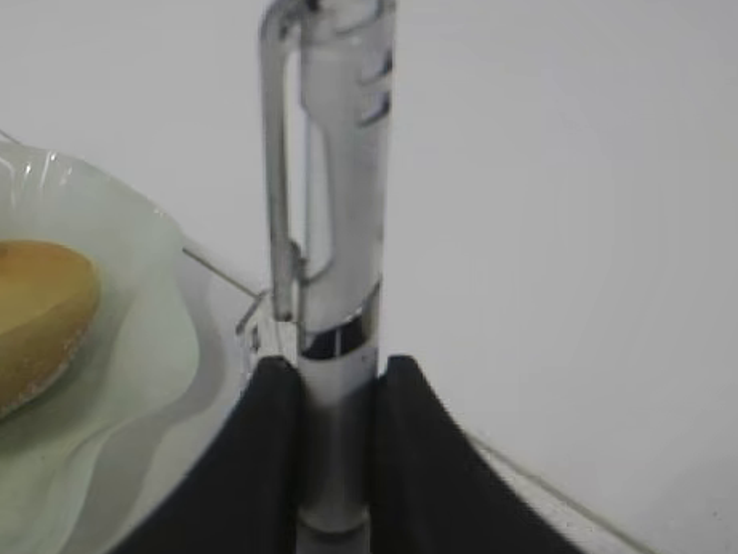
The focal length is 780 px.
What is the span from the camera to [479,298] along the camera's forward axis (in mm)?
380

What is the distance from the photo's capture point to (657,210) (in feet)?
1.449

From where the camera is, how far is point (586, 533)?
0.299 meters

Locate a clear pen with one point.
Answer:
(333,229)

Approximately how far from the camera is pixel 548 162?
46.6 centimetres

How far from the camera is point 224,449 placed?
9.0 cm

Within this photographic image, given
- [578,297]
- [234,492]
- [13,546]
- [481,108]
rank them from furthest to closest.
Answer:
[481,108], [578,297], [13,546], [234,492]

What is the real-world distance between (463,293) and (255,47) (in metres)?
0.260

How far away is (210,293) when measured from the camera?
36.6cm

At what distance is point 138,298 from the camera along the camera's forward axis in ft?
1.000

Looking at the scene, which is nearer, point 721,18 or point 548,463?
point 548,463

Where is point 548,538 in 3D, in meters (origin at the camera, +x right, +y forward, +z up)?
(0.016, 0.075, -0.024)

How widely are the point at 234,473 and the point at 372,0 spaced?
0.176 feet

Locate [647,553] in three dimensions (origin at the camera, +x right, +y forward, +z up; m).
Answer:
(0.099, 0.296, -0.098)

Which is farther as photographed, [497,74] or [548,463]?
[497,74]

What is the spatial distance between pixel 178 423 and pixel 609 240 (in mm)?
240

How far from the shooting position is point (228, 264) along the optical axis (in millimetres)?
381

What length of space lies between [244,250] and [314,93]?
0.304m
